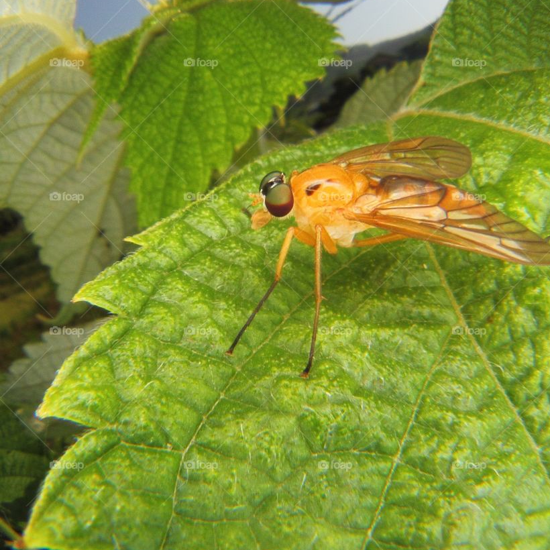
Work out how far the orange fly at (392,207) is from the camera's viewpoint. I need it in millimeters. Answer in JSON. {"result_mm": 36}
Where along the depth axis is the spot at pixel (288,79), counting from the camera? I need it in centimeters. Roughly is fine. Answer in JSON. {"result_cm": 4}
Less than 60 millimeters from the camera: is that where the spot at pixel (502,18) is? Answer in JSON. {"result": true}
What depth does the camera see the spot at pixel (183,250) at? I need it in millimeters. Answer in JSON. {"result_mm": 33}
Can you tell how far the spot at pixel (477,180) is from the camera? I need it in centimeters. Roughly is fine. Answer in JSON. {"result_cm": 4}
